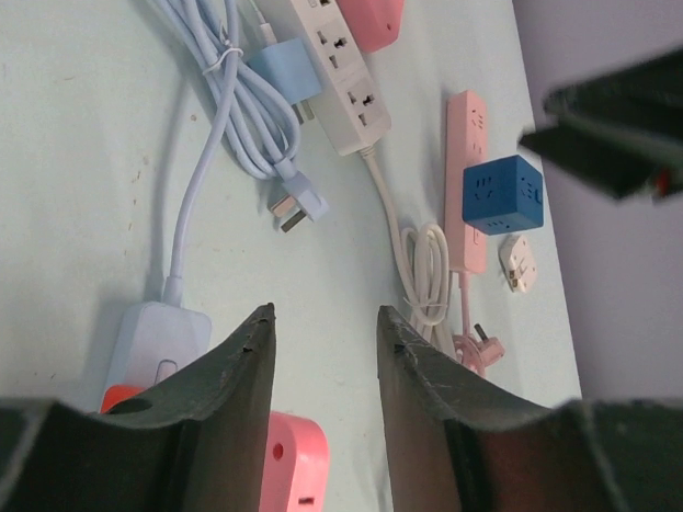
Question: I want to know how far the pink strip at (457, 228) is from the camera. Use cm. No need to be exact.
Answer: Around 49 cm

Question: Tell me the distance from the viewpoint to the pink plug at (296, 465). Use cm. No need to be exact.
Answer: Around 16 cm

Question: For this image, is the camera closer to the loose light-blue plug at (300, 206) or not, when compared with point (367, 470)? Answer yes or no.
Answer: Yes

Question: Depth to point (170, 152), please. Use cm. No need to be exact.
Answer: Around 29 cm

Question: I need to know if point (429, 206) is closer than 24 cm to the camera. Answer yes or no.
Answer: No

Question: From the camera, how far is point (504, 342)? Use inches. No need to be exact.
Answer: Around 23 in

